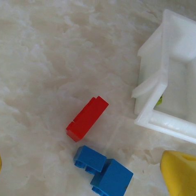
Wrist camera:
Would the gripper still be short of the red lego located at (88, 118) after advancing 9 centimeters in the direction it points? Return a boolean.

true

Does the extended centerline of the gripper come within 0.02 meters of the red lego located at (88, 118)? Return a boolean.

false

